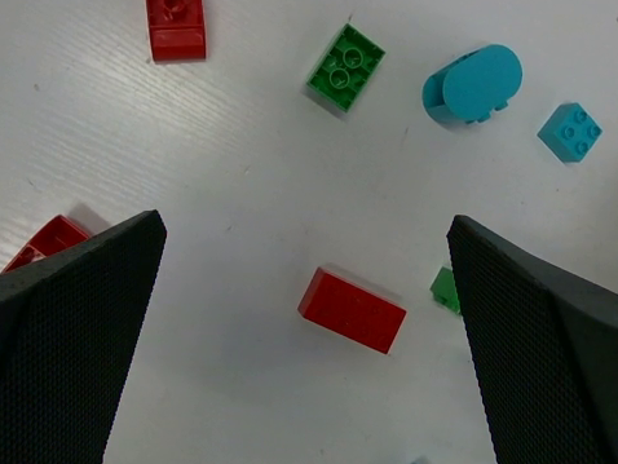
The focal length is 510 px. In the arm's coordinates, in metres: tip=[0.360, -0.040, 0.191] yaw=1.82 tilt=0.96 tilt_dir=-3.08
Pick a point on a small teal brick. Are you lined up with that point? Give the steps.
Small teal brick: at (572, 132)
Spot straight below the gripper: (241, 203)
Gap right in the picture ≈ 0.231 m
Gap up in the picture ≈ 0.054 m
Picture right, in the arm's axes = (cos(yaw), sin(yaw)) = (cos(1.82), sin(1.82)) = (-0.247, 0.969)
Picture up, in the arm's axes = (-sin(yaw), cos(yaw)) = (-0.969, -0.247)
Move = gap right × picture right + gap up × picture up = 0.231 × (-0.247, 0.969) + 0.054 × (-0.969, -0.247) = (-0.109, 0.211) m
Target = tip + move = (0.360, -0.040) + (-0.109, 0.211) = (0.251, 0.171) m
Distance to move = √((-0.109)² + 0.211²) = 0.237 m
Lined up (within 0.02 m)? 0.237 ≥ 0.02, so no
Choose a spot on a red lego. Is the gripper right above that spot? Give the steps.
Red lego: at (335, 304)
Spot straight below the gripper: (241, 203)
Gap right in the picture ≈ 0.058 m
Gap up in the picture ≈ -0.062 m
Picture right, in the arm's axes = (cos(yaw), sin(yaw)) = (cos(1.82), sin(1.82)) = (-0.247, 0.969)
Picture up, in the arm's axes = (-sin(yaw), cos(yaw)) = (-0.969, -0.247)
Move = gap right × picture right + gap up × picture up = 0.058 × (-0.247, 0.969) + (-0.062) × (-0.969, -0.247) = (0.046, 0.072) m
Target = tip + move = (0.360, -0.040) + (0.046, 0.072) = (0.406, 0.032) m
Distance to move = √(0.046² + 0.072²) = 0.085 m
Lined up (within 0.02 m)? 0.085 ≥ 0.02, so no
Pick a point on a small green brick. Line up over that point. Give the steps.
Small green brick: at (445, 294)
Spot straight below the gripper: (241, 203)
Gap right in the picture ≈ 0.135 m
Gap up in the picture ≈ -0.059 m
Picture right, in the arm's axes = (cos(yaw), sin(yaw)) = (cos(1.82), sin(1.82)) = (-0.247, 0.969)
Picture up, in the arm's axes = (-sin(yaw), cos(yaw)) = (-0.969, -0.247)
Move = gap right × picture right + gap up × picture up = 0.135 × (-0.247, 0.969) + (-0.059) × (-0.969, -0.247) = (0.024, 0.145) m
Target = tip + move = (0.360, -0.040) + (0.024, 0.145) = (0.384, 0.105) m
Distance to move = √(0.024² + 0.145²) = 0.147 m
Lined up before moving (within 0.02 m)? 0.147 ≥ 0.02, so no
